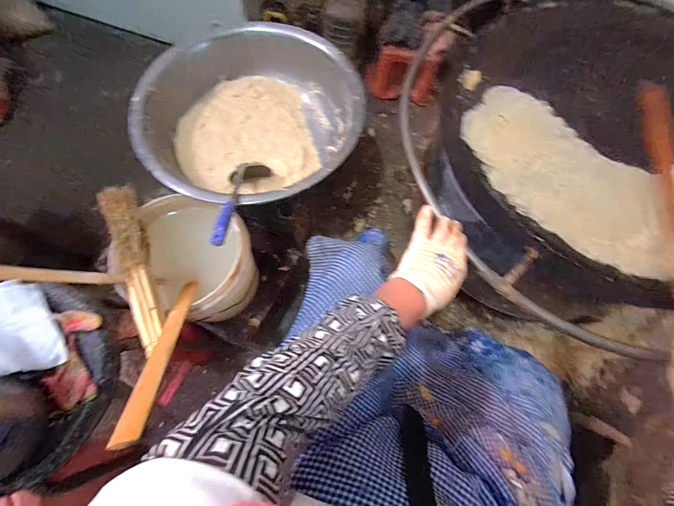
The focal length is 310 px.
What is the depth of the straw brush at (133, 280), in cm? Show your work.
Opposite edges: (114, 187), (147, 357)
True span parallel to the image plane ≈ 31.3 cm
Span in pixels = √((147 - 114)² + (357 - 187)²) = 173 px
Distance = focal length · true span / span in pixels = 310 · 31.3 / 173 = 56.1 cm
